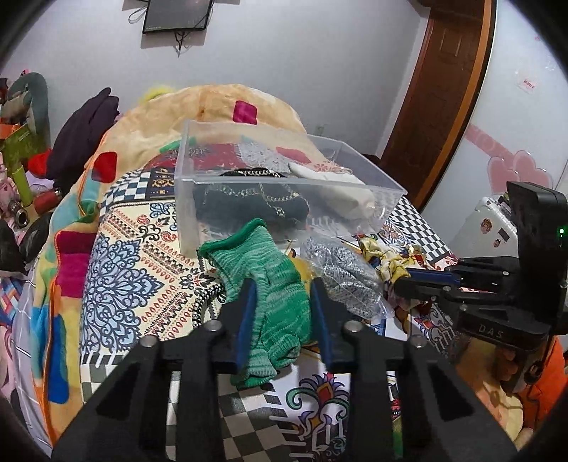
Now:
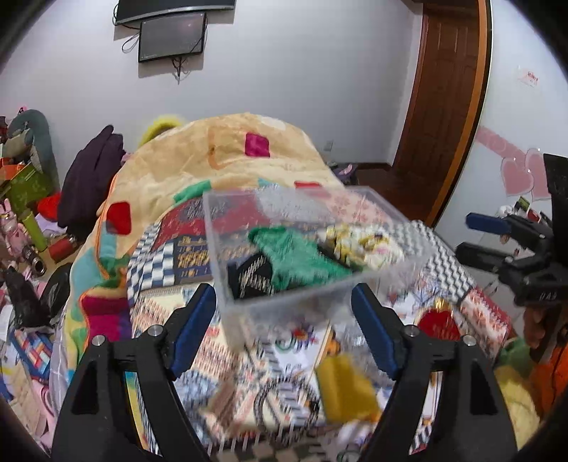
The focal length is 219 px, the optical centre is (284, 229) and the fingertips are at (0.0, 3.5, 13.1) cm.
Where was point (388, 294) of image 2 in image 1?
[355, 233]
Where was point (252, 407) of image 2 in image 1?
[193, 310]
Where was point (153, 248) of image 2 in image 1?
[132, 180]
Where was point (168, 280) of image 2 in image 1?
[139, 196]
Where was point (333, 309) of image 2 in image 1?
[295, 234]
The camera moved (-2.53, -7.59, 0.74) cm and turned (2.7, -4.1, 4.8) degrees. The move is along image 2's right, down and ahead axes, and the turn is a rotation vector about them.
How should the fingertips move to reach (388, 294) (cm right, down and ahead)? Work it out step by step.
Same point in image 1: (355, 233)
Lens distortion: too large to triangulate
Depth by eye ≈ 25.0 cm
Right of the camera ≈ 13.4 cm
Down from the camera ≈ 8.3 cm
From the fingertips = (right, down, depth) - fingertips = (13.4, 8.3, 25.0) - (0.0, 3.5, 13.1) = (13.4, 4.8, 11.9) cm
Is that point where the fingertips would close? no
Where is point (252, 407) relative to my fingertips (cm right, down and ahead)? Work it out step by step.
Same point in image 1: (193, 310)
Lens distortion: too large to triangulate
Depth by eye ≈ 13.8 cm
Right of the camera ≈ -2.7 cm
Down from the camera ≈ 15.0 cm
From the fingertips = (right, down, depth) - fingertips = (-2.7, 15.0, 13.8) - (0.0, 3.5, 13.1) = (-2.7, 11.5, 0.7) cm
Is that point where the fingertips would close? no
